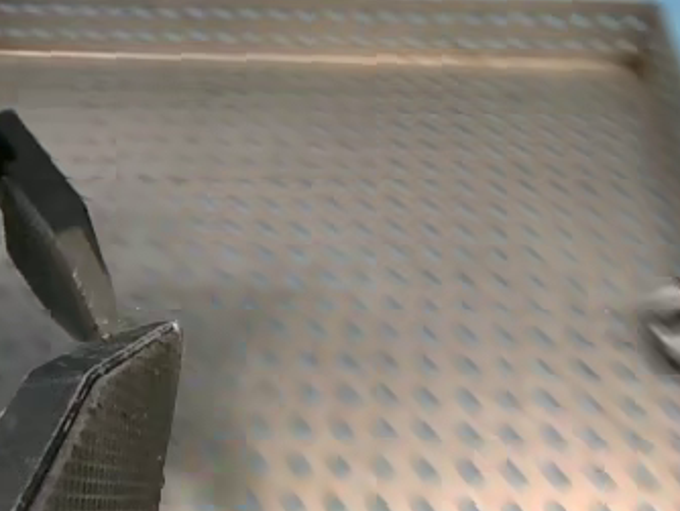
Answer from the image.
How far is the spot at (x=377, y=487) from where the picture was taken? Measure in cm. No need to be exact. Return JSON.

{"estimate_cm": 26}

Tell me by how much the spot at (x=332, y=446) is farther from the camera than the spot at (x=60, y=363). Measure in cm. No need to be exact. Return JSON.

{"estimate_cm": 19}

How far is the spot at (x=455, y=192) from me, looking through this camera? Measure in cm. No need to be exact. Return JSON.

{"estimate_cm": 36}

